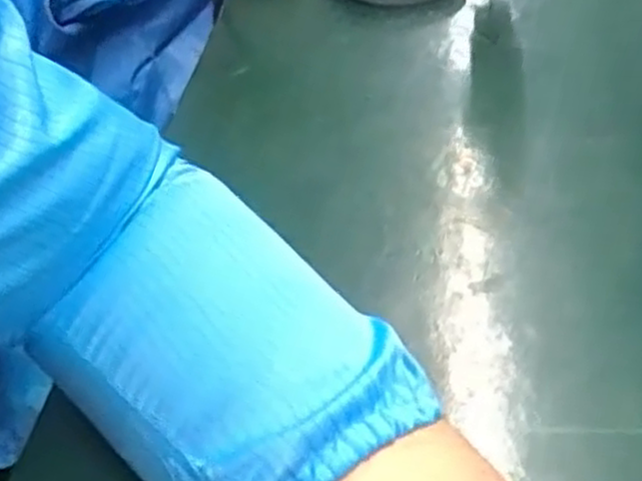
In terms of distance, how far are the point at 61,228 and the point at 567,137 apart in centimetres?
31.5

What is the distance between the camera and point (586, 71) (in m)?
0.538

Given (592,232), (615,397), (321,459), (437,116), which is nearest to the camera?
(321,459)

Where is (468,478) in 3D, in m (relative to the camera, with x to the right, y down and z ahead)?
(0.051, 0.082, 0.278)

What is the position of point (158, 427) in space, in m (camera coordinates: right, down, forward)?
(-0.060, 0.069, 0.295)

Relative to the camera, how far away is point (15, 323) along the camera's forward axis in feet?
1.058

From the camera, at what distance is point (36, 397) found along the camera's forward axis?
44.9 centimetres

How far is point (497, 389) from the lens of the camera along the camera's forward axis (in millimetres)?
368

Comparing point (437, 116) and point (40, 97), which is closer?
point (40, 97)

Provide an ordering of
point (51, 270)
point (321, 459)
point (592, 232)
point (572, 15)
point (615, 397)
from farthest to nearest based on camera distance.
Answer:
1. point (572, 15)
2. point (592, 232)
3. point (615, 397)
4. point (51, 270)
5. point (321, 459)

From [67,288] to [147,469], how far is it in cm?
8.0

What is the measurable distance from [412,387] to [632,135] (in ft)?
0.848

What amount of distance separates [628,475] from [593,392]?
40mm

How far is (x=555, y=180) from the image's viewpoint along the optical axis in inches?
17.82

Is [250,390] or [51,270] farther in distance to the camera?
[51,270]

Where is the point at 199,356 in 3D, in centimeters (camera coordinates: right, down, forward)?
(-4.6, 4.3, 29.8)

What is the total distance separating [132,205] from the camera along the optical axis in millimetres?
332

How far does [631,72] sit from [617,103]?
4.1 cm

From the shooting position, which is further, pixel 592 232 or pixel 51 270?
pixel 592 232

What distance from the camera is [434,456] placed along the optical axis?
0.280 metres

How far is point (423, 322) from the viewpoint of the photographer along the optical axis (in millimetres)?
396

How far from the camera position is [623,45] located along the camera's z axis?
55.1 cm
